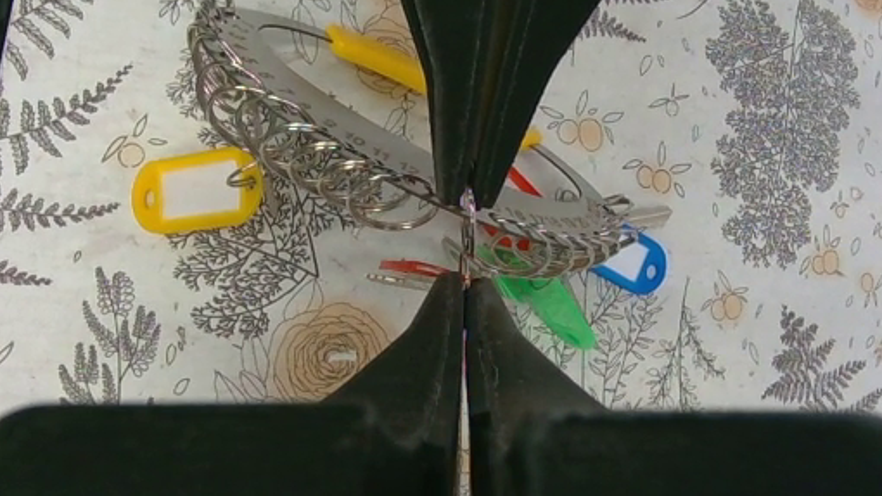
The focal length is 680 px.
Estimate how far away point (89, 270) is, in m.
0.196
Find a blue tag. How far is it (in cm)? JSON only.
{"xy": [639, 267], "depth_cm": 25.9}
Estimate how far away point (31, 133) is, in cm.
19.5
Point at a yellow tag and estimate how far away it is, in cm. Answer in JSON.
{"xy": [180, 192], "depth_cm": 19.6}
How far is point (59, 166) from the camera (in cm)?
19.6
